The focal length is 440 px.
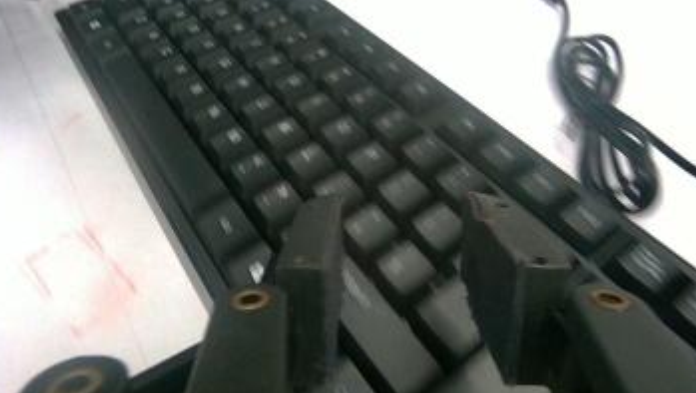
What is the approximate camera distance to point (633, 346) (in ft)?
0.186

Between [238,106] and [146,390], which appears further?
[238,106]

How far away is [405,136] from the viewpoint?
0.559 feet

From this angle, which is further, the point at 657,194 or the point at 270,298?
the point at 657,194

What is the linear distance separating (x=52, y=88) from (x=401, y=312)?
0.726 feet

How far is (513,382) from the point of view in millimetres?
76

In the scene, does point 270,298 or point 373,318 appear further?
point 373,318

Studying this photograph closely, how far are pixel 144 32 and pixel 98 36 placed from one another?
0.081ft

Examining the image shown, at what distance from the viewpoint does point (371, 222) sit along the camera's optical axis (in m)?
0.146

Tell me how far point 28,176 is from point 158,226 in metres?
0.072

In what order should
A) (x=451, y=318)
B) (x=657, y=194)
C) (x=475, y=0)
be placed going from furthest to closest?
1. (x=475, y=0)
2. (x=657, y=194)
3. (x=451, y=318)

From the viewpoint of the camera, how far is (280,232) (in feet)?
0.483

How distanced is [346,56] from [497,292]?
0.160 metres

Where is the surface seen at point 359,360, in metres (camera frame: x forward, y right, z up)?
(0.122, 0.003, -0.046)

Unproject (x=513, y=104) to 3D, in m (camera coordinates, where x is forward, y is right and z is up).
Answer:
(0.213, 0.082, 0.046)

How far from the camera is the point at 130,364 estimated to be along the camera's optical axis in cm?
14.2

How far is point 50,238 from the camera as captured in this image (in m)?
0.175

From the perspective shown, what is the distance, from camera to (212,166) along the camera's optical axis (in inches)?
6.90

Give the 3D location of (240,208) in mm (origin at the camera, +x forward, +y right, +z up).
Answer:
(163, -40, -5)

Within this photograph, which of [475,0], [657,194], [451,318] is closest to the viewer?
[451,318]

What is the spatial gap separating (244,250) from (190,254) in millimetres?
21

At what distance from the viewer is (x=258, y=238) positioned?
5.81 inches
